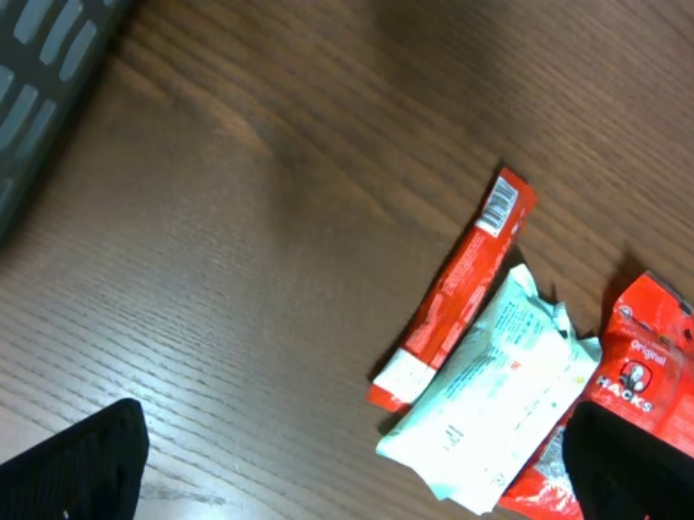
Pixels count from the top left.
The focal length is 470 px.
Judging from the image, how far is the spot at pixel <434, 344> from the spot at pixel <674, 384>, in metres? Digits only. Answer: 0.144
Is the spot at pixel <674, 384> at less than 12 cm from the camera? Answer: no
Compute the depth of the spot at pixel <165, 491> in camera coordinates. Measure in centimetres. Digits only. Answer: 25.3
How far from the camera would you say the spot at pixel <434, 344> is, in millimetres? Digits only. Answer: 265
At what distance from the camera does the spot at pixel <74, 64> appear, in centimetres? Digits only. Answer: 18.9
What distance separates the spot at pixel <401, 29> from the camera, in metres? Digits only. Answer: 0.266
